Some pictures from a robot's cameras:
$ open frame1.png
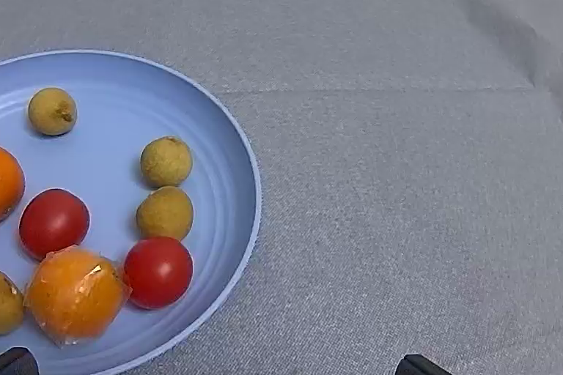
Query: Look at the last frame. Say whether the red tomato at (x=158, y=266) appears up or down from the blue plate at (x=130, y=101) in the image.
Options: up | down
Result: down
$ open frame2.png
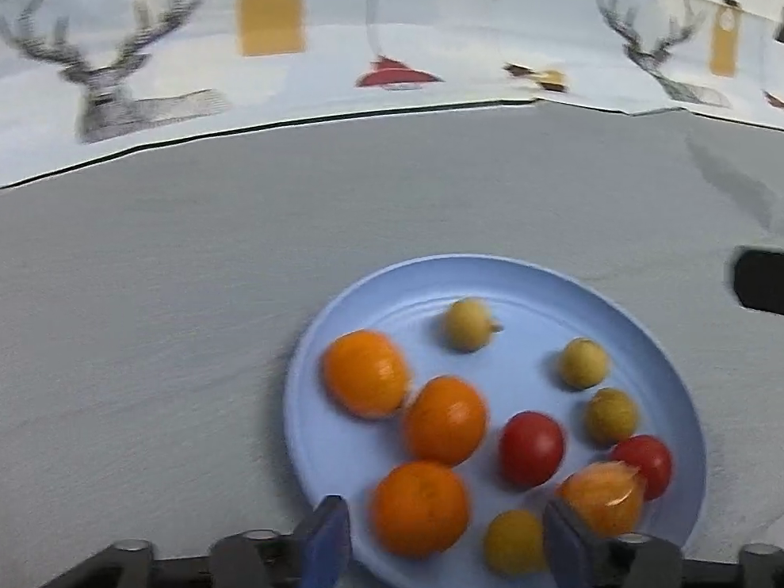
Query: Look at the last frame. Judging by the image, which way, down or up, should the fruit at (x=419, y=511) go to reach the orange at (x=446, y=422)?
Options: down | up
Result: up
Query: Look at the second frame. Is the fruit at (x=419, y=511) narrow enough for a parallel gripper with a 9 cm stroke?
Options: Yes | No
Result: Yes
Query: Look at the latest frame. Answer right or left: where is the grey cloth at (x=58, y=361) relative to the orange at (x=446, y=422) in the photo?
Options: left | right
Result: left
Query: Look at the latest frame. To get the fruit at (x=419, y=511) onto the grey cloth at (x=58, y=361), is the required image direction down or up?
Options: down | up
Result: up
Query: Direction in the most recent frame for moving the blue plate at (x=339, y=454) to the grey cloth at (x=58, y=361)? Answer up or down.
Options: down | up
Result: up
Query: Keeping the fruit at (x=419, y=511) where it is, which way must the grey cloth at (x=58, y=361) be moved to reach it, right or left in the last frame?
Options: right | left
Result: right
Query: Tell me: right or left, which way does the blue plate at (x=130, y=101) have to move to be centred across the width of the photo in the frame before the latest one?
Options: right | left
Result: right
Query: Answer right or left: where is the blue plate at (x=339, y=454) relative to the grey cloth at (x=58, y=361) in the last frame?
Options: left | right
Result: right
